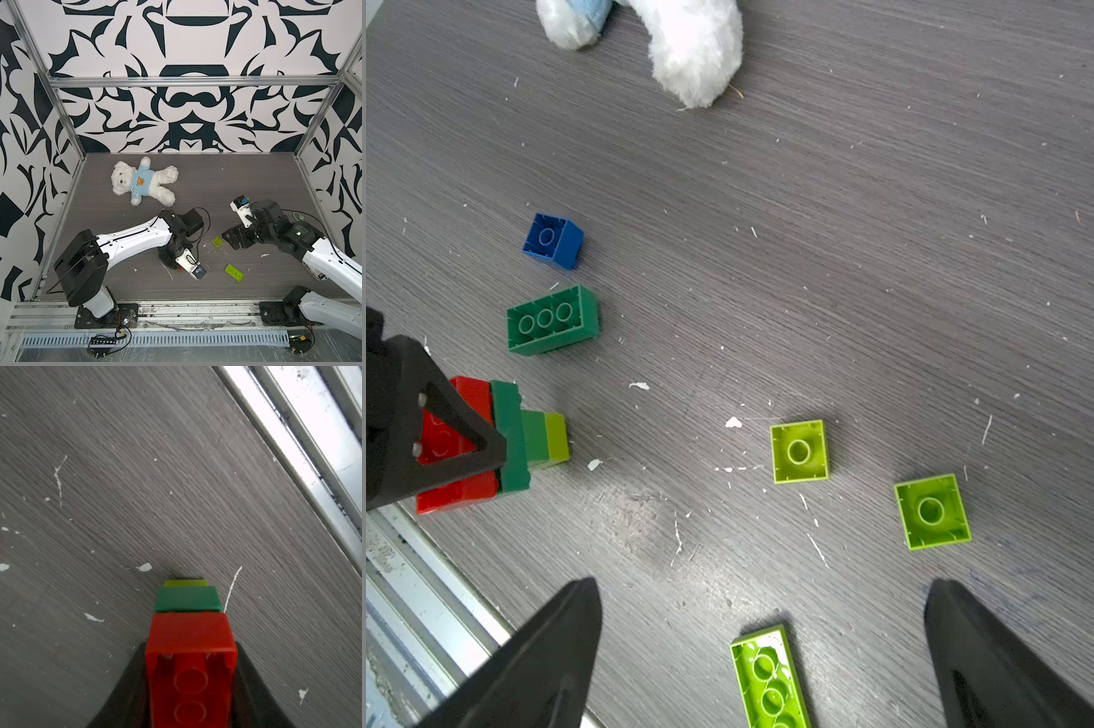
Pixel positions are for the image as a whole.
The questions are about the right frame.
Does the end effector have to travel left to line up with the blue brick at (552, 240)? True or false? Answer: true
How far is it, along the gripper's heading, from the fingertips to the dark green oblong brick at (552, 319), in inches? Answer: 8.5 inches
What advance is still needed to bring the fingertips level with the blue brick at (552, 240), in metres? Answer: 0.253 metres
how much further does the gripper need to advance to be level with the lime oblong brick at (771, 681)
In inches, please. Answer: 2.8 inches
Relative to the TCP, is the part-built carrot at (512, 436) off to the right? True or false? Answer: false
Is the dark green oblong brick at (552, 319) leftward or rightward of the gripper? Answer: left
